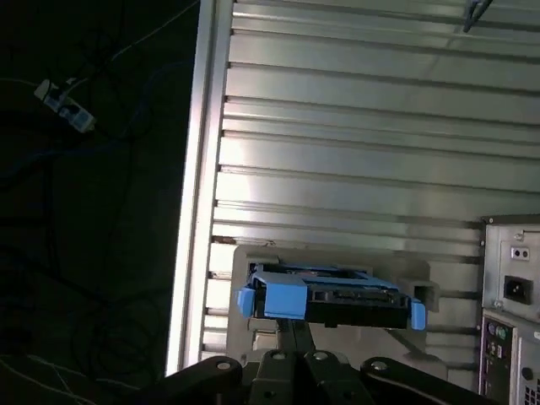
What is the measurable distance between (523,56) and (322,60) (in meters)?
0.237

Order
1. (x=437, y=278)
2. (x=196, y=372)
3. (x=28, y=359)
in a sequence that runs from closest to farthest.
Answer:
(x=196, y=372) → (x=437, y=278) → (x=28, y=359)

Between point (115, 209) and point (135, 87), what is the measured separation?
45.2 cm

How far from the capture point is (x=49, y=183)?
1.176 m

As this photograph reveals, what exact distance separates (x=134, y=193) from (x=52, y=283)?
0.429m

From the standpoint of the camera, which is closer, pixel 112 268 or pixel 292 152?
pixel 292 152

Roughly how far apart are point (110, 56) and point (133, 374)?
1150mm

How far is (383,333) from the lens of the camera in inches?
12.90

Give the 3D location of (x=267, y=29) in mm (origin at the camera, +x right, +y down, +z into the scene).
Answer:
(-3, -205, 383)

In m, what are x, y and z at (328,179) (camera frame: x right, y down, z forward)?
(0.066, -0.031, 0.379)

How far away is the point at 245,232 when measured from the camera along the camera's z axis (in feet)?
1.224

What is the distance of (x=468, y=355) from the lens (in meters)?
0.369

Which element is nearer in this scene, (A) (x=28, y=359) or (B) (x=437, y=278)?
(B) (x=437, y=278)

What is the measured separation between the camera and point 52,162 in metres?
1.180

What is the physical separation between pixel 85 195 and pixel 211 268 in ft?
3.326

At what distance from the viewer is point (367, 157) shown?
0.379 metres

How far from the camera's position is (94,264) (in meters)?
1.176

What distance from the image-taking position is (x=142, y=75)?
1.216 meters

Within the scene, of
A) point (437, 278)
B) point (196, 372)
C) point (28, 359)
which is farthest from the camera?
point (28, 359)

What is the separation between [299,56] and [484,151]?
24.0 cm

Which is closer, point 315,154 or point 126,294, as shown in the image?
point 315,154

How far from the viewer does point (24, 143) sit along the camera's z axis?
1.159 metres

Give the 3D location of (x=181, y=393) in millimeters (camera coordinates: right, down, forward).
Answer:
(-24, 50, 88)
